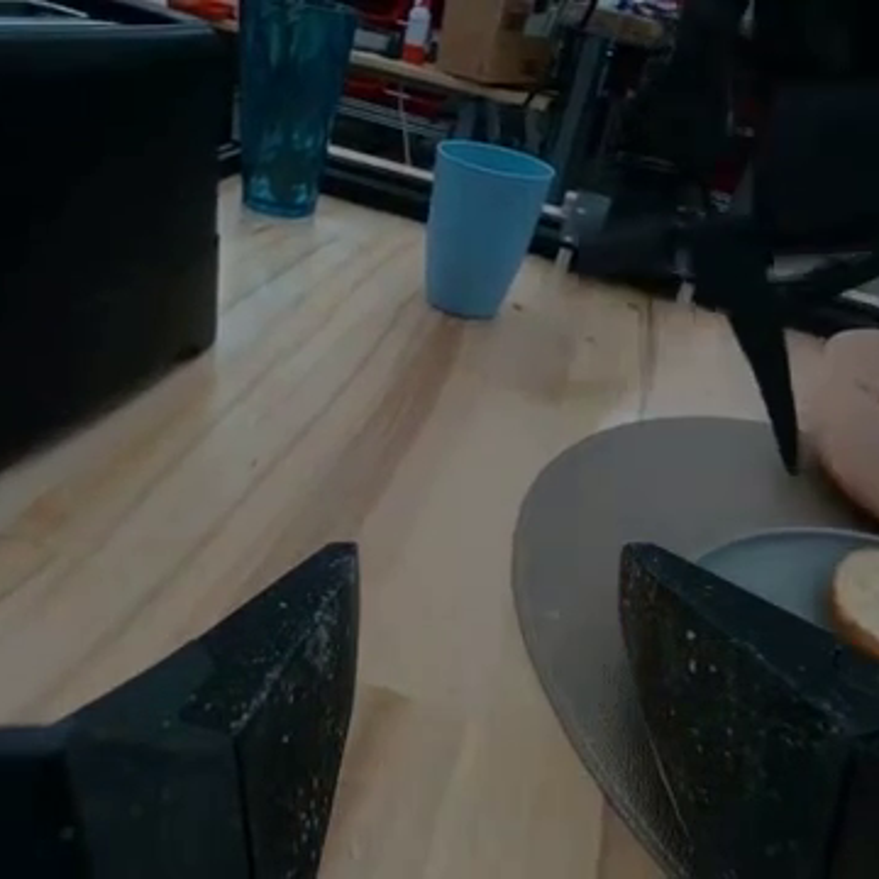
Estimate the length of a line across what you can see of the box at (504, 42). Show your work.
Physical size ~ 32.9 cm
Edges: (440, 42), (550, 42)
Size in pixels = 550 - 440 = 110 px
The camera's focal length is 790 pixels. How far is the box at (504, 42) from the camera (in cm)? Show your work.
Depth = focal length * physical size / size in pixels = 790 * 32.9 / 110 = 236.3 cm
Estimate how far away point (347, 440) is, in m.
0.387
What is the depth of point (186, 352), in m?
0.417
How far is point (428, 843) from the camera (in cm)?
22.2
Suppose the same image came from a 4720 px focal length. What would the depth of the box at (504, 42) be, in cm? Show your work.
Depth = focal length * physical size / size in pixels = 4720 * 32.9 / 110 = 1411.7 cm
